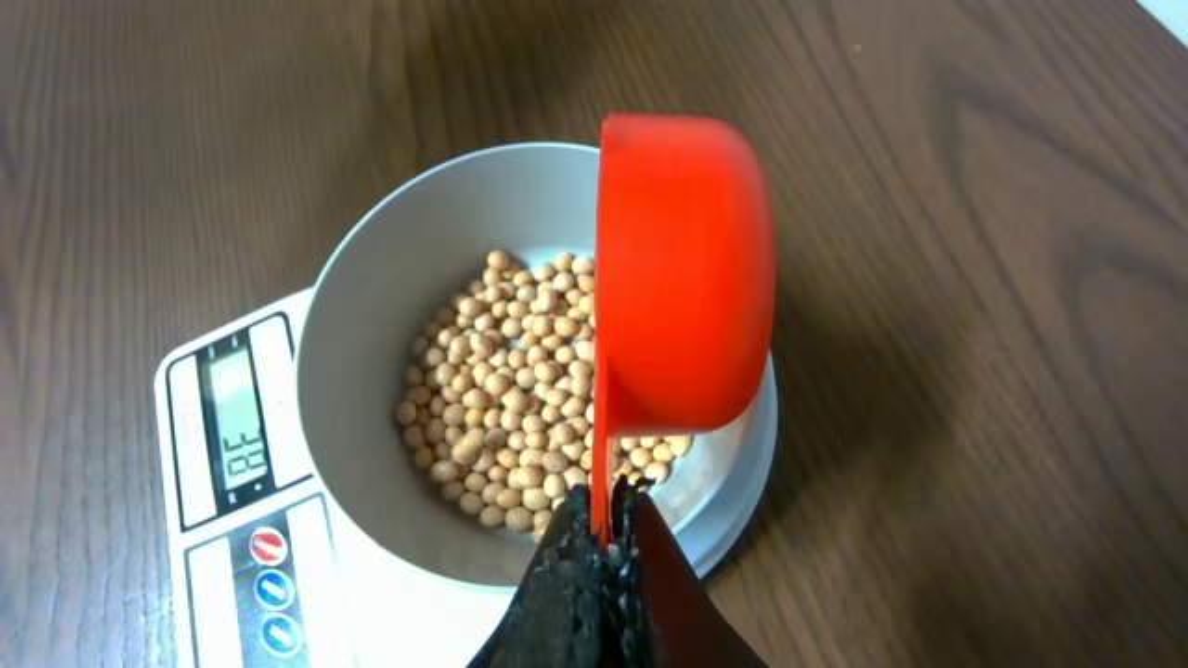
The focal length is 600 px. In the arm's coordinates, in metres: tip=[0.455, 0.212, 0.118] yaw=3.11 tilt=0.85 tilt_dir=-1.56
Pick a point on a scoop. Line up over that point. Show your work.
Scoop: at (687, 240)
Spot straight below the gripper: (603, 577)
Gap right in the picture ≈ 0.017 m
Gap up in the picture ≈ 0.047 m
Picture right, in the arm's axes = (cos(yaw), sin(yaw)) = (cos(3.11), sin(3.11)) = (-1.000, 0.032)
Picture up, in the arm's axes = (-sin(yaw), cos(yaw)) = (-0.032, -1.000)
Move = gap right × picture right + gap up × picture up = 0.017 × (-1.000, 0.032) + 0.047 × (-0.032, -1.000) = (-0.019, -0.046) m
New position = tip + move = (0.455, 0.212) + (-0.019, -0.046) = (0.436, 0.166) m
Length of the move = √((-0.019)² + (-0.046)²) = 0.050 m
Lined up to begin with (within 0.02 m)? 0.050 ≥ 0.02, so no
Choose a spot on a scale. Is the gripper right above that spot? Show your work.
Scale: at (294, 594)
Spot straight below the gripper: (603, 577)
Gap right in the picture ≈ -0.101 m
Gap up in the picture ≈ -0.007 m
Picture right, in the arm's axes = (cos(yaw), sin(yaw)) = (cos(3.11), sin(3.11)) = (-1.000, 0.032)
Picture up, in the arm's axes = (-sin(yaw), cos(yaw)) = (-0.032, -1.000)
Move = gap right × picture right + gap up × picture up = -0.101 × (-1.000, 0.032) + (-0.007) × (-0.032, -1.000) = (0.101, 0.004) m
New position = tip + move = (0.455, 0.212) + (0.101, 0.004) = (0.556, 0.216) m
Length of the move = √(0.101² + 0.004²) = 0.101 m
Lined up (within 0.02 m)? 0.101 ≥ 0.02, so no
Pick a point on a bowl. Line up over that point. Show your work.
Bowl: at (509, 197)
Spot straight below the gripper: (603, 577)
Gap right in the picture ≈ -0.027 m
Gap up in the picture ≈ 0.107 m
Picture right, in the arm's axes = (cos(yaw), sin(yaw)) = (cos(3.11), sin(3.11)) = (-1.000, 0.032)
Picture up, in the arm's axes = (-sin(yaw), cos(yaw)) = (-0.032, -1.000)
Move = gap right × picture right + gap up × picture up = -0.027 × (-1.000, 0.032) + 0.107 × (-0.032, -1.000) = (0.024, -0.108) m
New position = tip + move = (0.455, 0.212) + (0.024, -0.108) = (0.479, 0.104) m
Length of the move = √(0.024² + (-0.108)²) = 0.111 m
Lined up to begin with (within 0.02 m)? 0.111 ≥ 0.02, so no
